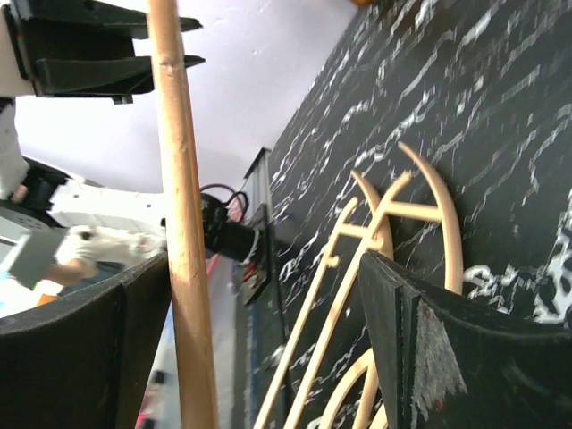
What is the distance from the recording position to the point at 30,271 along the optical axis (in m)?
0.887

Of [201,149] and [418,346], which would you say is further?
[201,149]

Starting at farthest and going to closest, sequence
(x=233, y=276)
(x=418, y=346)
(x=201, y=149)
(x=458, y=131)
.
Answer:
(x=201, y=149), (x=233, y=276), (x=458, y=131), (x=418, y=346)

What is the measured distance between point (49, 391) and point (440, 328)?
0.265 feet

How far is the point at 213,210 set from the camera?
523 mm

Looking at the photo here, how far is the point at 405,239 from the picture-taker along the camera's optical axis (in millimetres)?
285

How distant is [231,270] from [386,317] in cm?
57.7

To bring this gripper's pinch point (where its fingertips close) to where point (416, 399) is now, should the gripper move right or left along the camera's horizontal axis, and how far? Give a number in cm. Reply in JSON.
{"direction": "right", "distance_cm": 4.2}

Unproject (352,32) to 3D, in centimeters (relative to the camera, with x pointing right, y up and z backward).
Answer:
(11.3, 31.9, -60.1)

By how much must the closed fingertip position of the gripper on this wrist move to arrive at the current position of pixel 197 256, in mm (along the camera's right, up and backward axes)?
(-23, 3, 28)

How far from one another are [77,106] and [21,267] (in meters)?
0.433

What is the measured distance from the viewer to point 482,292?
20.8 centimetres

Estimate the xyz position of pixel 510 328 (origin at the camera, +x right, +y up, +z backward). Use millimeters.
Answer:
(40, -20, -62)

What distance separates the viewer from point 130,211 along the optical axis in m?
0.514

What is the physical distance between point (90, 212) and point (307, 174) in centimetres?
32.5

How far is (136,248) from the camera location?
1491 mm

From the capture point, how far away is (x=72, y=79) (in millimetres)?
259

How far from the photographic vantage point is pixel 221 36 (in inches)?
26.36

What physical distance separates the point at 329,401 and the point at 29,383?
247mm

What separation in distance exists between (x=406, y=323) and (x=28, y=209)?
0.591 metres

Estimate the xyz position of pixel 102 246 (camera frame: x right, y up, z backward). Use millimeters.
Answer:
(-759, -117, -1438)

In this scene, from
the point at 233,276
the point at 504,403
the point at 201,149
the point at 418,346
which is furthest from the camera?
the point at 201,149

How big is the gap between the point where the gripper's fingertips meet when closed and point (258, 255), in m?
0.407

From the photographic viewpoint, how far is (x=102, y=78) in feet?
0.891

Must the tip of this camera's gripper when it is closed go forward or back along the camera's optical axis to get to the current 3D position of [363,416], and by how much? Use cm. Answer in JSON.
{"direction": "forward", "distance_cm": 9.0}

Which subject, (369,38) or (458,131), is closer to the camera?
(458,131)
